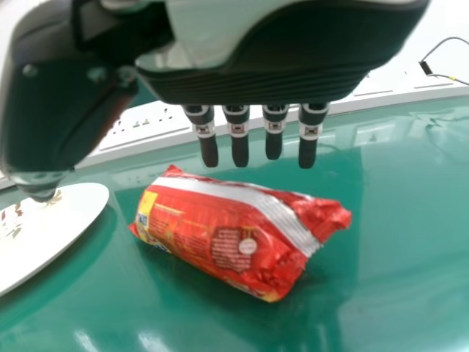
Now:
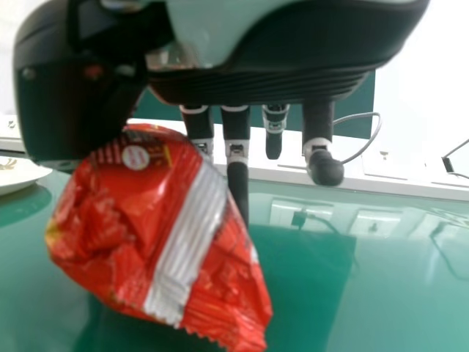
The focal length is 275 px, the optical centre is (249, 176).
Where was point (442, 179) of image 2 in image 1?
[423, 82]
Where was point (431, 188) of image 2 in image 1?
[416, 93]
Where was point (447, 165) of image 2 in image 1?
[425, 68]
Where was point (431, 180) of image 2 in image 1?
[414, 85]
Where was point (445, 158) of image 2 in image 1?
[422, 62]
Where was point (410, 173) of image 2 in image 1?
[394, 84]
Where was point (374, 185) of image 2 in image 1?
[365, 103]
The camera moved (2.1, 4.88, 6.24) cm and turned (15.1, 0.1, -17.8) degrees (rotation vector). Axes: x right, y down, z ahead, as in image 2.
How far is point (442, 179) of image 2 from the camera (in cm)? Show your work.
In image 1: (423, 82)
Lens distortion: too large to triangulate
Depth by eye ≈ 43.3 cm
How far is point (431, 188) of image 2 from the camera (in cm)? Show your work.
In image 1: (416, 93)
Lens distortion: too large to triangulate
Depth by eye ≈ 42.2 cm
